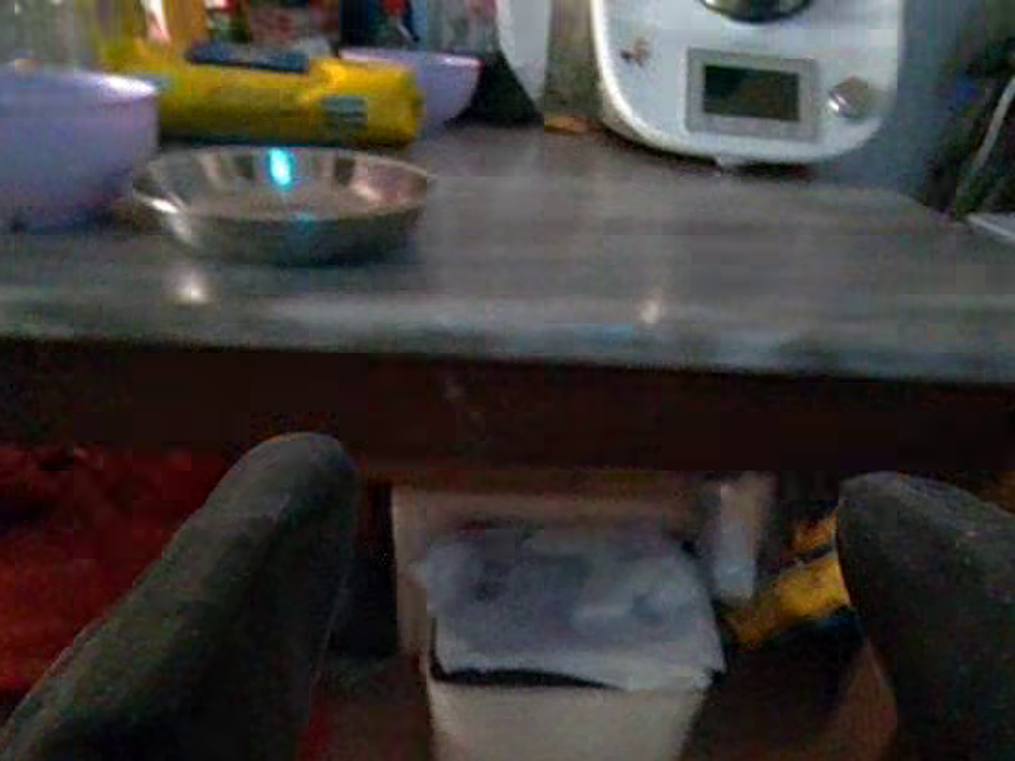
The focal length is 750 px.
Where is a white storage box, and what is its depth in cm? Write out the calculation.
Location: (624, 734)
Endpoints: (433, 724), (682, 753)
Apparent size = √((682 - 433)² + (753 - 724)²) = 251 px
True size ≈ 29.3 cm
Depth = focal length × true size / apparent size = 750 × 29.3 / 251 = 87.5 cm
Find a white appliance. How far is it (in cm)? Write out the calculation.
Location: (730, 81)
Endpoints: (602, 82), (896, 82)
Apparent size = 896 - 602 = 294 px
True size ≈ 27.2 cm
Depth = focal length × true size / apparent size = 750 × 27.2 / 294 = 69.4 cm
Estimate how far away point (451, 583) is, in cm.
83.1
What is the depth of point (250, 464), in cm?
8.7
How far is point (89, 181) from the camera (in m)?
0.377
